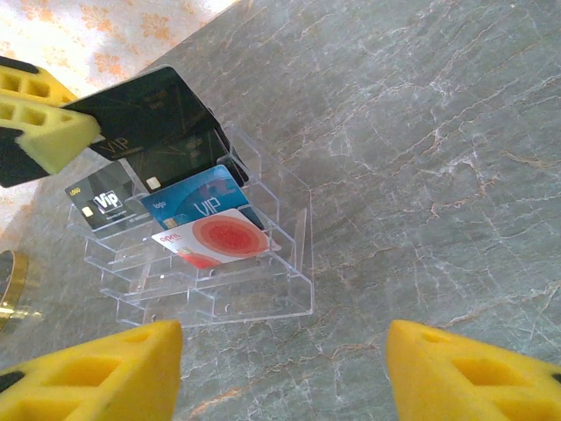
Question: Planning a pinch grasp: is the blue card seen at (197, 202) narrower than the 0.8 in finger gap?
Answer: No.

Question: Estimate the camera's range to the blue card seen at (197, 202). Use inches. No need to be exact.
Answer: That's 9 in.

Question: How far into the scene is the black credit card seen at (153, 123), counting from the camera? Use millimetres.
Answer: Maybe 201 mm.

